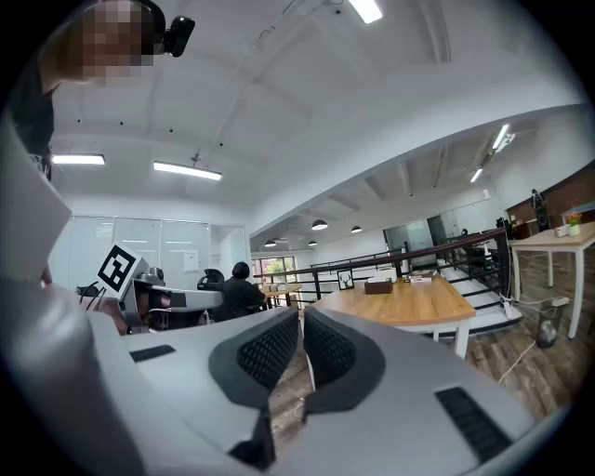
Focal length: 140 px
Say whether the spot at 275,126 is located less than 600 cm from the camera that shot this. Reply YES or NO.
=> YES.
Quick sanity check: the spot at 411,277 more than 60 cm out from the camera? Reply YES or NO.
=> YES.
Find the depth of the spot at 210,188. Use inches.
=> About 132.7 in.
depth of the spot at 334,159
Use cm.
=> About 207.7 cm.
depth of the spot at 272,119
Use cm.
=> About 223.7 cm.
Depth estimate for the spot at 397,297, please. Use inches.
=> About 31.4 in.
